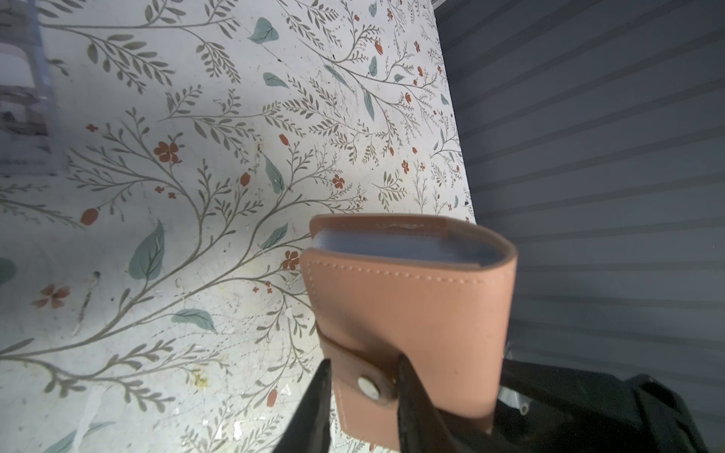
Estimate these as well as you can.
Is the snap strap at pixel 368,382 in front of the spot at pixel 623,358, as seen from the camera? Yes
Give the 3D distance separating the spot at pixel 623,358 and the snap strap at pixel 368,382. Estimated: 59.2 centimeters.
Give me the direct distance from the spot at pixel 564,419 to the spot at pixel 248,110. Roughly 25.9 centimeters in a straight line.
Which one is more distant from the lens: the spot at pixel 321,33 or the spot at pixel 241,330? Looks like the spot at pixel 321,33.
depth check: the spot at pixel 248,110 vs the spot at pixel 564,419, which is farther The spot at pixel 248,110 sits farther back.
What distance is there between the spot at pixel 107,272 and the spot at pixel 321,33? That's roughly 26.6 centimeters.
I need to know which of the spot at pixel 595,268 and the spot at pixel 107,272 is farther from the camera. It would be the spot at pixel 595,268.
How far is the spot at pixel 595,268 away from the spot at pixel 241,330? Estimated: 56.0 centimeters.
